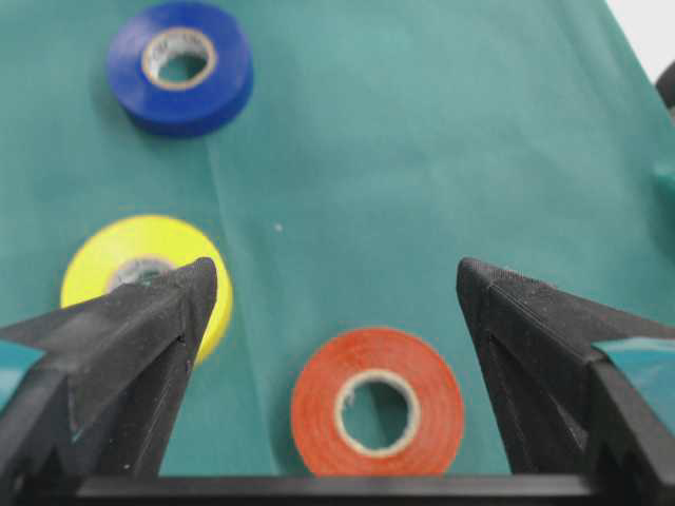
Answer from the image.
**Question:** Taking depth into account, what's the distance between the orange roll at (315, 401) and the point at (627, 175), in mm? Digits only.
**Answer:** 201

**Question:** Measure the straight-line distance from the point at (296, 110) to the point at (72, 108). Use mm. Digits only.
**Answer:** 122

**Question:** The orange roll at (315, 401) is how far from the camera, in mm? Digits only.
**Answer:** 293

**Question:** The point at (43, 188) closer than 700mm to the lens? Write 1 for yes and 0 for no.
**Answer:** 1

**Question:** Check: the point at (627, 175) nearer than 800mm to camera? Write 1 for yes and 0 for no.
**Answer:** 1

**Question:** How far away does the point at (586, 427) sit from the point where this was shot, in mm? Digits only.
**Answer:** 100

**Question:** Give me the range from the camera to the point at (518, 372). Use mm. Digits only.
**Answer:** 137

